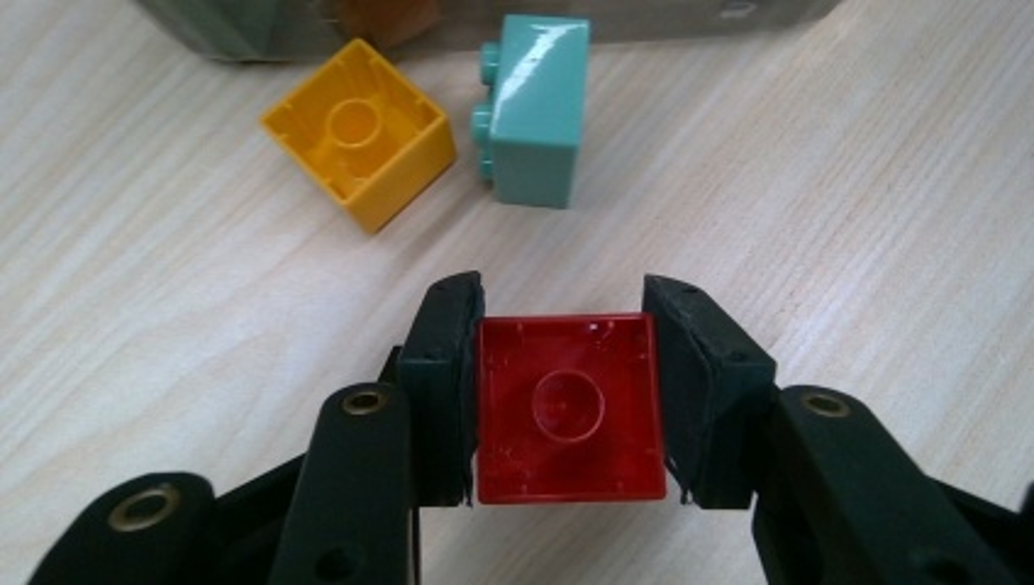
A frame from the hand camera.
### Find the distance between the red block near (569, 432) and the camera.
Approximately 3.4 inches.

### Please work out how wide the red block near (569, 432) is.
Approximately 1.2 inches.

